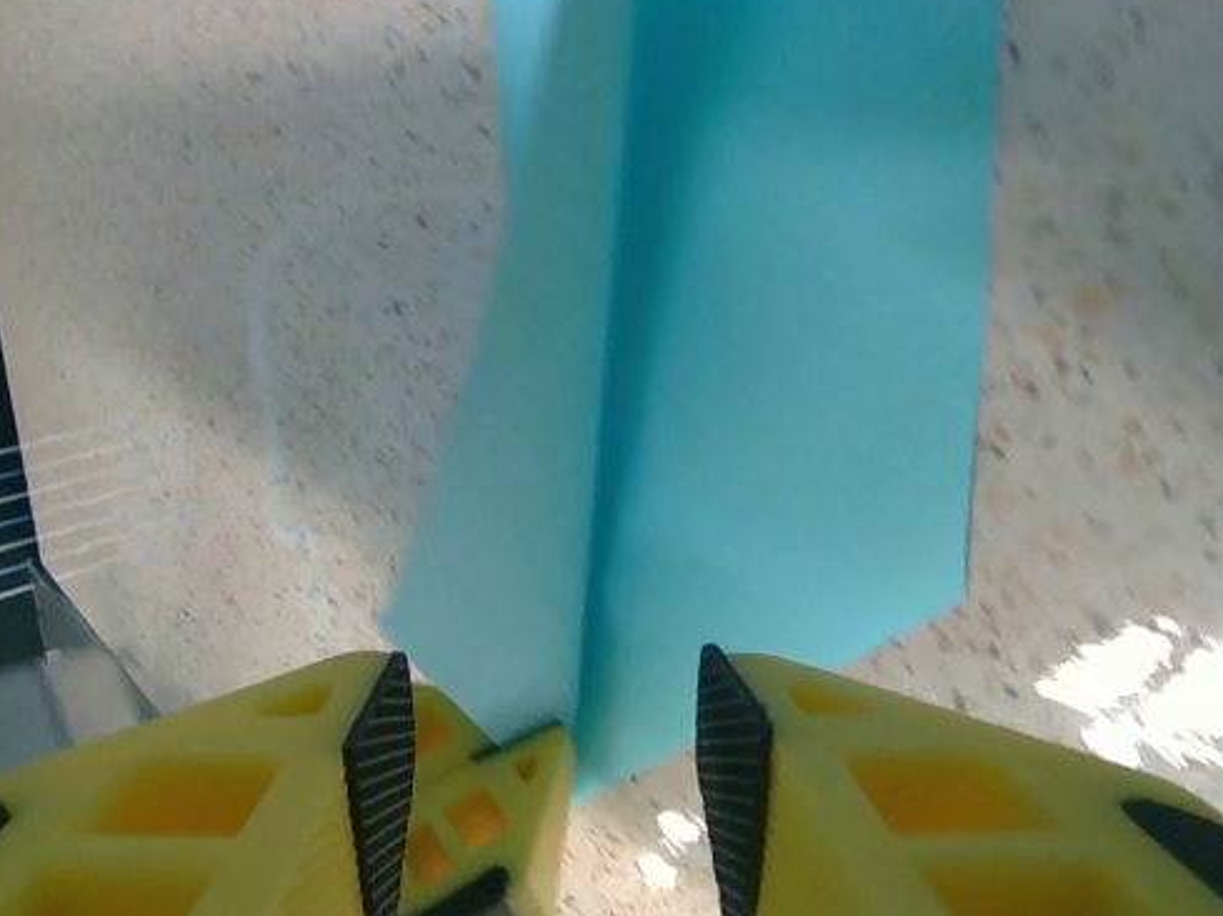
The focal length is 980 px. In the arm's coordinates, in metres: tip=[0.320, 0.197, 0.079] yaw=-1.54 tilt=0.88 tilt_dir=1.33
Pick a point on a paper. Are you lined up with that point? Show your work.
Paper: at (779, 426)
Where the gripper would land if lowered vertically: (948, 491)
Error right in the image ~ -0.029 m
Error up in the image ~ 0.002 m
Image right, in the arm's axes = (cos(yaw), sin(yaw)) = (cos(-1.54), sin(-1.54)) = (0.031, -1.000)
Image up, in the arm's axes = (-sin(yaw), cos(yaw)) = (1.000, 0.031)
Move = error right * image right + error up * image up = -0.029 * (0.031, -1.000) + 0.002 * (1.000, 0.031) = (0.001, 0.029) m
New position = tip + move = (0.320, 0.197) + (0.001, 0.029) = (0.321, 0.226) m
Length of the move = sqrt(0.001**2 + 0.029**2) = 0.029 m
Lined up (within 0.02 m)? 0.029 >= 0.02, so no
